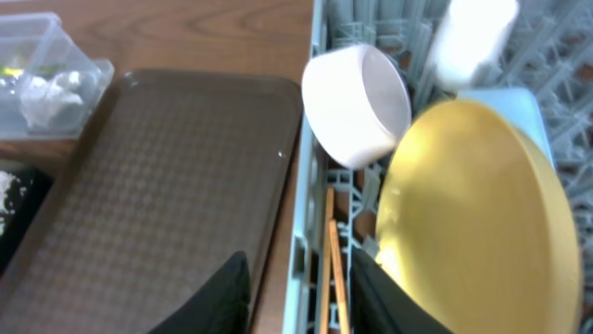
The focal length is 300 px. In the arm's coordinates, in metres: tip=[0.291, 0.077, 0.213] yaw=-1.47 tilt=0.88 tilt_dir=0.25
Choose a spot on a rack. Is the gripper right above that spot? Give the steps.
Rack: pixel (565, 75)
Going straight down, the gripper lands at: (333, 296)
Offset right in the image ≈ 0.261 m
Offset up in the image ≈ 0.219 m
Image right, in the arm's axes = (cos(yaw), sin(yaw)) = (cos(-1.47), sin(-1.47)) = (0.101, -0.995)
Image up, in the arm's axes = (-sin(yaw), cos(yaw)) = (0.995, 0.101)
Move = offset right × image right + offset up × image up = 0.261 × (0.101, -0.995) + 0.219 × (0.995, 0.101) = (0.244, -0.238) m
Goal = tip + move = (0.291, 0.077) + (0.244, -0.238) = (0.535, -0.161) m
Distance to move = √(0.244² + (-0.238)²) = 0.341 m
Lined up (within 0.02 m)? 0.341 ≥ 0.02, so no
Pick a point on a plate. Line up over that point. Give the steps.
Plate: pixel (473, 223)
Going straight down, the gripper lands at: (333, 296)
Offset right in the image ≈ 0.095 m
Offset up in the image ≈ 0.039 m
Image right, in the arm's axes = (cos(yaw), sin(yaw)) = (cos(-1.47), sin(-1.47)) = (0.101, -0.995)
Image up, in the arm's axes = (-sin(yaw), cos(yaw)) = (0.995, 0.101)
Move = offset right × image right + offset up × image up = 0.095 × (0.101, -0.995) + 0.039 × (0.995, 0.101) = (0.048, -0.091) m
Goal = tip + move = (0.291, 0.077) + (0.048, -0.091) = (0.339, -0.014) m
Distance to move = √(0.048² + (-0.091)²) = 0.103 m
Lined up to begin with (within 0.02 m)? 0.103 ≥ 0.02, so no
